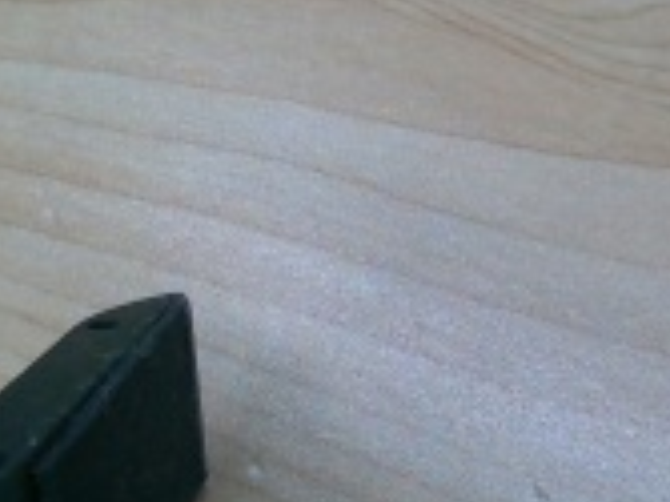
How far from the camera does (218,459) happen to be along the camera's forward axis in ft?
0.433

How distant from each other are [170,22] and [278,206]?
0.148ft

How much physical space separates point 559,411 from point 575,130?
50mm

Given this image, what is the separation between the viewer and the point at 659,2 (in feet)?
0.520

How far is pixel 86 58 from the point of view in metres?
0.168

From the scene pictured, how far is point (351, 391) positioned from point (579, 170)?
2.10 inches

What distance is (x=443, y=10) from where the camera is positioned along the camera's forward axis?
163 millimetres

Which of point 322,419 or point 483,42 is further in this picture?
point 483,42

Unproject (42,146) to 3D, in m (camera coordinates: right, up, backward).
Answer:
(-0.050, 0.018, -0.161)

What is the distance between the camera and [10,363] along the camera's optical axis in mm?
144

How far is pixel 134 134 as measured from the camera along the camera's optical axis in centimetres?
15.9

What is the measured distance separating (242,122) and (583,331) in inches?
2.72

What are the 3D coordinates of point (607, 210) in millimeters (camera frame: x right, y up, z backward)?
(45, 7, -140)

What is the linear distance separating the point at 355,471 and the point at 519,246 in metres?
0.044

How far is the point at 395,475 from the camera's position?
0.127m

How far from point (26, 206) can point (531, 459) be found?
94 mm

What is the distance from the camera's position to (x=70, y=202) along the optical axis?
15.5 centimetres

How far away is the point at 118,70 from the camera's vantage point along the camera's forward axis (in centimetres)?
16.6

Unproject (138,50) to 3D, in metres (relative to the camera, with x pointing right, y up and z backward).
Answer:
(-0.035, 0.036, -0.168)
